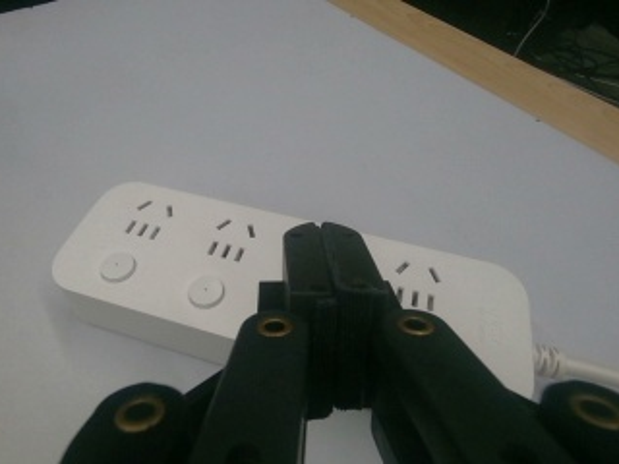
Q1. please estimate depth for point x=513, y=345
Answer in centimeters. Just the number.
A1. 16.7

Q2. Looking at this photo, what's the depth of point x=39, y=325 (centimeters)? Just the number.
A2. 19.1

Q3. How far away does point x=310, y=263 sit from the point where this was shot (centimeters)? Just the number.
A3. 8.9

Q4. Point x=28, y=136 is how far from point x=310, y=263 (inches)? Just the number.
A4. 11.0

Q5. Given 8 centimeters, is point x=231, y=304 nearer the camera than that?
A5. No.

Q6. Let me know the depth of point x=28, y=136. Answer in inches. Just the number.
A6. 10.8

